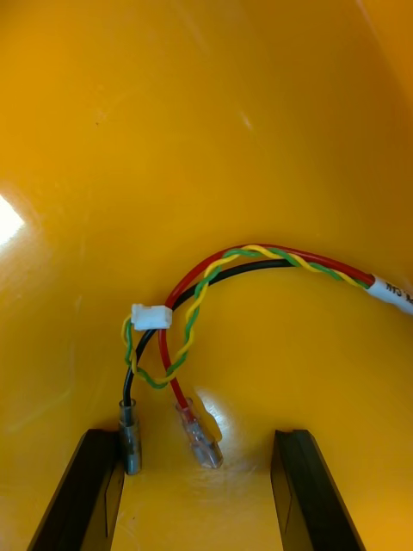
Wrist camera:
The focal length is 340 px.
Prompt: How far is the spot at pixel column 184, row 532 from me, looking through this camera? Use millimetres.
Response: Around 115 mm.

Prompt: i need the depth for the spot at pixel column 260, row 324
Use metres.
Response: The camera is 0.088 m from the spot at pixel column 260, row 324.

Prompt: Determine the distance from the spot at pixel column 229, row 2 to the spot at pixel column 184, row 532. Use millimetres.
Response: My estimate is 150 mm.

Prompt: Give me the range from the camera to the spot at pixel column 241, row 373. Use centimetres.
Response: About 9.3 cm from the camera.

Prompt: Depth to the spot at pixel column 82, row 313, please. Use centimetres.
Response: About 8.7 cm from the camera.

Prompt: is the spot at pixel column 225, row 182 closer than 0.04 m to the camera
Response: No

